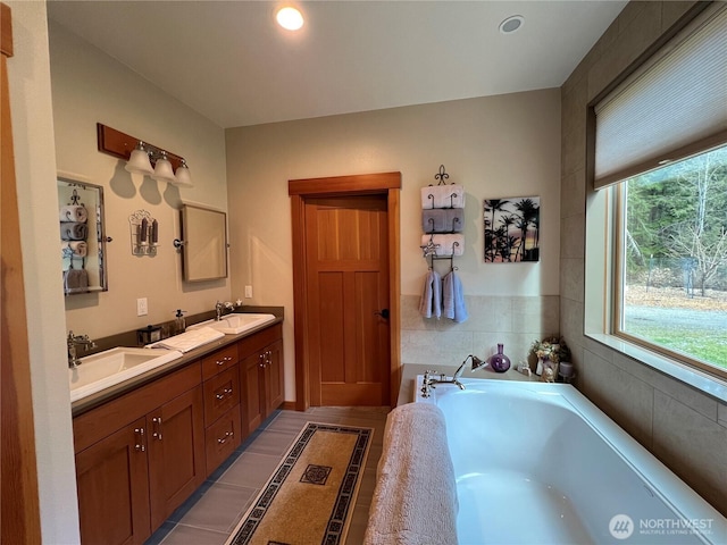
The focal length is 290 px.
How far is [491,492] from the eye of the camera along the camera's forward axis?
1.61 m

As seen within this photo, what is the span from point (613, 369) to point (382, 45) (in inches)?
88.7

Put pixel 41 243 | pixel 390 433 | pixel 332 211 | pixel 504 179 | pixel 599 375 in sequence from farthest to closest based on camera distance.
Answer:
1. pixel 332 211
2. pixel 504 179
3. pixel 599 375
4. pixel 390 433
5. pixel 41 243

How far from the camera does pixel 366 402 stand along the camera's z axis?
2.71m

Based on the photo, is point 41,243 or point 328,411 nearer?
point 41,243

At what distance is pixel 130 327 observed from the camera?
6.02 ft

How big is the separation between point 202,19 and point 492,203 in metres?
2.14

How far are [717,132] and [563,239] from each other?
1.11 meters

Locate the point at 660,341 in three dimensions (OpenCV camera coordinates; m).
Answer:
(1.49, 0.34, 1.44)

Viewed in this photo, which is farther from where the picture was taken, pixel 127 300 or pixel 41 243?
pixel 127 300

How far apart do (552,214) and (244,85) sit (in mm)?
2465

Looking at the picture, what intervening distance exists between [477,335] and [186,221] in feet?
8.10

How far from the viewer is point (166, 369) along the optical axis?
57.2 inches

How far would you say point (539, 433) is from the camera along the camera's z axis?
1729mm

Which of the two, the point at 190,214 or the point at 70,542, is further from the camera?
the point at 190,214

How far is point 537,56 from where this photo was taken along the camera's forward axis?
1.80 metres

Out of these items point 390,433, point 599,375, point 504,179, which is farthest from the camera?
point 504,179

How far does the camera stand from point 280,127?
103 inches

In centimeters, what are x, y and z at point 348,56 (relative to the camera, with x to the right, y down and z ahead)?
(-9, -133, 177)

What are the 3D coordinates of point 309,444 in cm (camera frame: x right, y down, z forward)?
(-42, 133, 222)

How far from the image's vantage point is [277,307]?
2701 mm

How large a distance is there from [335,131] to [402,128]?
582mm

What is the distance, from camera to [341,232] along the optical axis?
267cm
